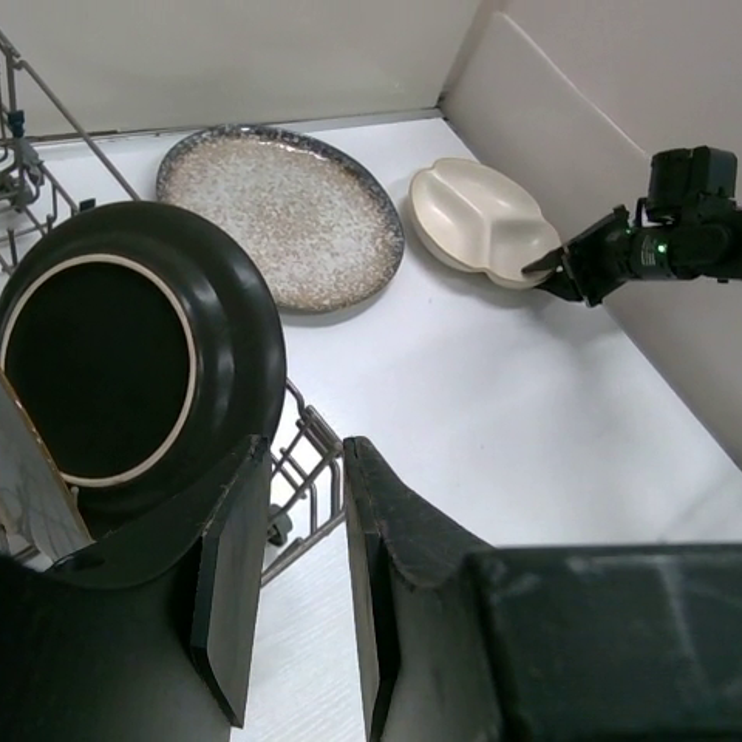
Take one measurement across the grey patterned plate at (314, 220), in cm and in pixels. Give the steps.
Physical span ≈ 27.3 cm
Opposite edges: (203, 132), (380, 288)
Span in the image = √((380 − 203)² + (288 − 132)²) = 236 px
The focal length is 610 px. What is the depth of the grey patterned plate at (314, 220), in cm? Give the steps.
Depth = focal length × physical span / span in the image = 610 × 27.3 / 236 = 70.6 cm
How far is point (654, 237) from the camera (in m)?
0.58
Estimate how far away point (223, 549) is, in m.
0.09
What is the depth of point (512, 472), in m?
0.60
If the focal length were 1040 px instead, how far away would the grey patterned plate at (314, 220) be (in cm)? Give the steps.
Depth = focal length × physical span / span in the image = 1040 × 27.3 / 236 = 120.3 cm
